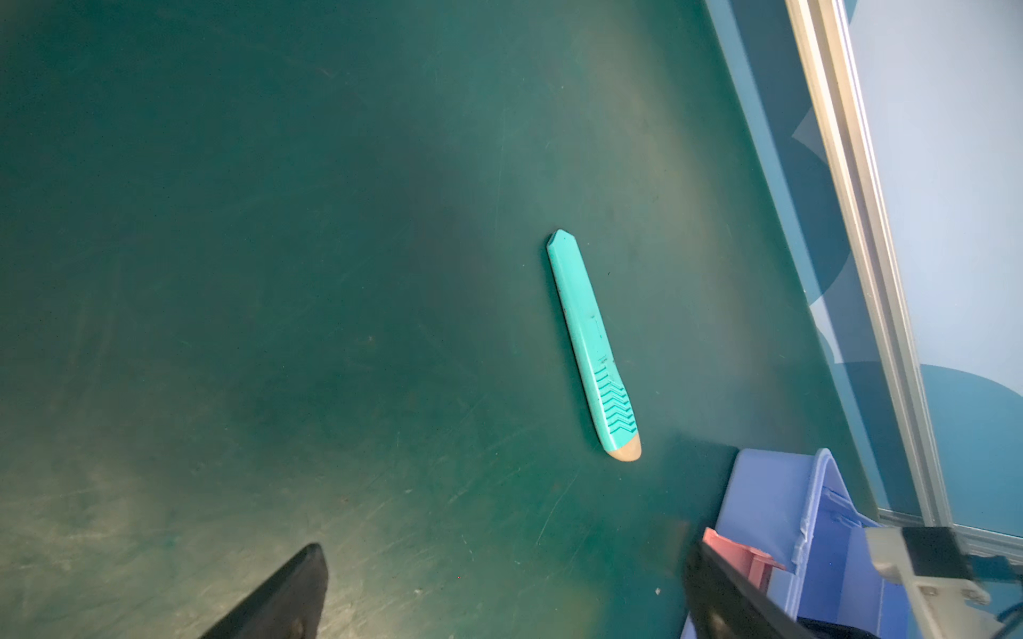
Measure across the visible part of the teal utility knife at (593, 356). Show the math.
Real span ≈ 15.2 cm
Edge pixels: (554, 233), (627, 461)
Span in pixels = √((627 − 554)² + (461 − 233)²) = 239 px
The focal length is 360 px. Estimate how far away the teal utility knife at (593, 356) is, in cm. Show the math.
Depth = focal length × real span ÷ span in pixels = 360 × 15.2 ÷ 239 = 22.9 cm
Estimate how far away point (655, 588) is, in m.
0.280
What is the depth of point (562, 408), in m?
0.231
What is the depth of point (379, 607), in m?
0.164
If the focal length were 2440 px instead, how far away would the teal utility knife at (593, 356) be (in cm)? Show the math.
Depth = focal length × real span ÷ span in pixels = 2440 × 15.2 ÷ 239 = 155.2 cm
